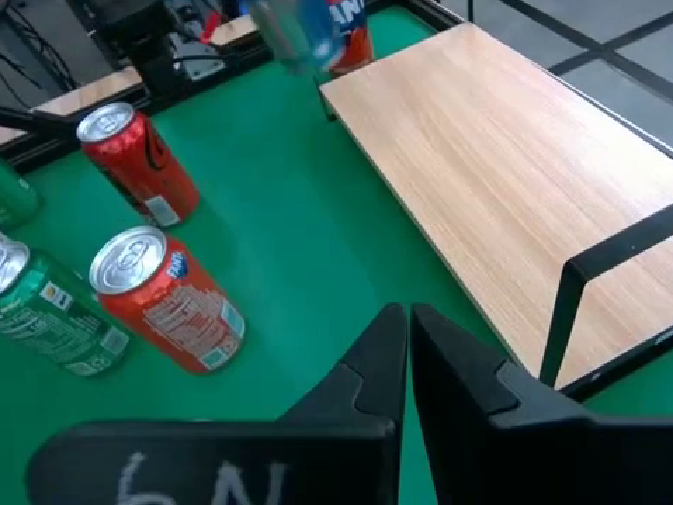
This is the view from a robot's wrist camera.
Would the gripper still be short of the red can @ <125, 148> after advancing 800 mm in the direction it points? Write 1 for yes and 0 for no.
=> 0
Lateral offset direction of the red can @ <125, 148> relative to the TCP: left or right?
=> Left.
